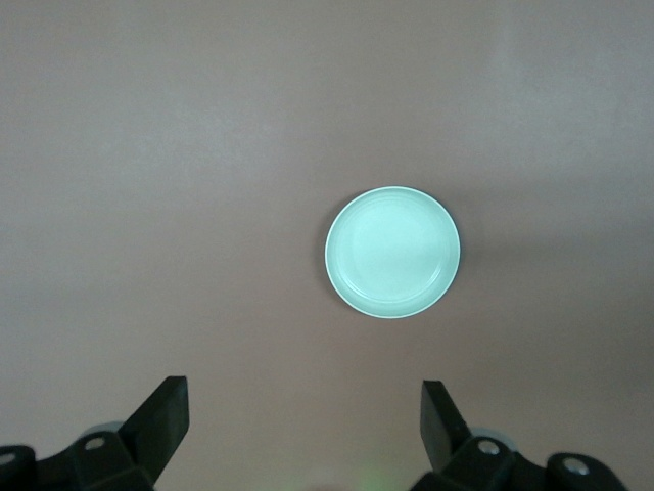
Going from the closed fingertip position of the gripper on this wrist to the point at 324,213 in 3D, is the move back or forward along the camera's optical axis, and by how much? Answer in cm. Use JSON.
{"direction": "forward", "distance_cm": 43.4}

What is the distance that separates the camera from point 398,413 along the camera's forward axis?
26.31 inches

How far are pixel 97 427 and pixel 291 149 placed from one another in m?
0.526

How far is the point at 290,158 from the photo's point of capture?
0.581m

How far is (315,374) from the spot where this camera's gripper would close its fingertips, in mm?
511

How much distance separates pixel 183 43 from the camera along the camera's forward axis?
1.800ft

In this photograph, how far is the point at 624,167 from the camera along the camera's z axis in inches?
22.96

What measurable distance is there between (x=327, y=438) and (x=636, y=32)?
2.522 ft

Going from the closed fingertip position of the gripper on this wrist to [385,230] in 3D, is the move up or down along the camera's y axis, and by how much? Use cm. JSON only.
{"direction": "up", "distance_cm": 9.1}

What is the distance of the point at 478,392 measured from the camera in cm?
65.8

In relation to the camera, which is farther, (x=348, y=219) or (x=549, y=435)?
(x=549, y=435)

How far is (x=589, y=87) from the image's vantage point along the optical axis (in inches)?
22.05

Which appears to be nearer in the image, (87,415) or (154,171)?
(154,171)

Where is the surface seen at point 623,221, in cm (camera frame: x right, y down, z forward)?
(44.9, -4.3, 60.0)

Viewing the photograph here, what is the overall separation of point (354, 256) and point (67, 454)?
518 mm

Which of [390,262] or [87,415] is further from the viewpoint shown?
[87,415]

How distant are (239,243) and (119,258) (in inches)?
7.53

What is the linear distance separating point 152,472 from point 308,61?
0.547 meters

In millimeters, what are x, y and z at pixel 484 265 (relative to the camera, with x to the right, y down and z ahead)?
(240, 24, 615)

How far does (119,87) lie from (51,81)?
9.5 cm

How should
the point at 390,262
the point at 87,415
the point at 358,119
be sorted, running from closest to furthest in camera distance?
the point at 358,119 → the point at 390,262 → the point at 87,415

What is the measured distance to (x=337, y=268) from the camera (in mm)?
604

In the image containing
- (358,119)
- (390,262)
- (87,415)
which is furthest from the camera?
(87,415)

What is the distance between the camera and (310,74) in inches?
21.93

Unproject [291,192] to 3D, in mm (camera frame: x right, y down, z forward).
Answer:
(-57, -85, 592)

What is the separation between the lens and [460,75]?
557 mm

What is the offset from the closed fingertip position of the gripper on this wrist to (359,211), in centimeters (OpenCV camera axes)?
(5.3, -12.0, 42.5)
